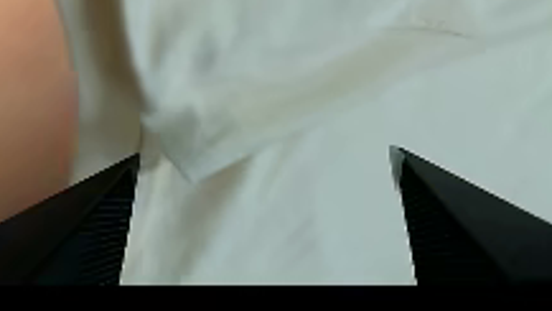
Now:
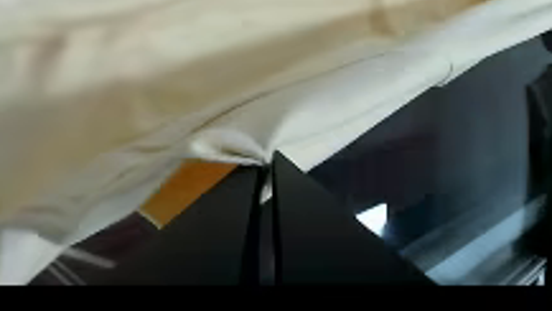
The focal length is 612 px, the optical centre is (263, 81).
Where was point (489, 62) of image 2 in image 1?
out of view
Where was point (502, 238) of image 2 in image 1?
out of view
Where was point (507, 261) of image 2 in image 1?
out of view
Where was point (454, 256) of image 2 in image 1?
out of view
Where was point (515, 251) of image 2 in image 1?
out of view
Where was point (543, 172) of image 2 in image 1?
out of view
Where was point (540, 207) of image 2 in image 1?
out of view
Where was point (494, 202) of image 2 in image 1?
out of view
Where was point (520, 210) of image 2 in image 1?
out of view
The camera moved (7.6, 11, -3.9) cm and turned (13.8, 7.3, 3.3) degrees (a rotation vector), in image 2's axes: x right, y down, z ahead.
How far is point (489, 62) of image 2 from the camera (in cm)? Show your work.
Match in image 1: out of view, so can't triangulate
Depth by eye ≈ 64.2 cm
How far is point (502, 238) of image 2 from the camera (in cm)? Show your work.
Match in image 1: out of view, so can't triangulate
Depth by eye ≈ 76.4 cm
